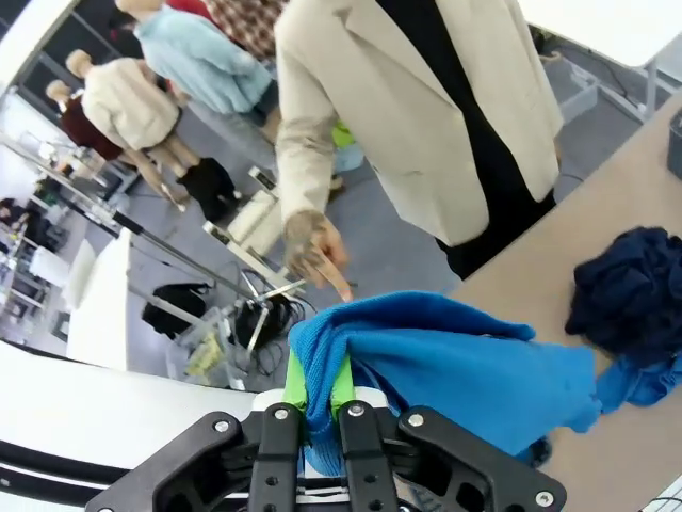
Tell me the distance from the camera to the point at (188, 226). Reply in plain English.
3.20 m, roughly.

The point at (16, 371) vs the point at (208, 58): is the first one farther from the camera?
No.

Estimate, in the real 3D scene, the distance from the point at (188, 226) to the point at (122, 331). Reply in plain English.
My estimate is 1.98 m.

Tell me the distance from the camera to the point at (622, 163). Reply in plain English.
Approximately 0.67 m.

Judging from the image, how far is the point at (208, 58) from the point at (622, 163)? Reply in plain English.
It comes to 1.48 m.

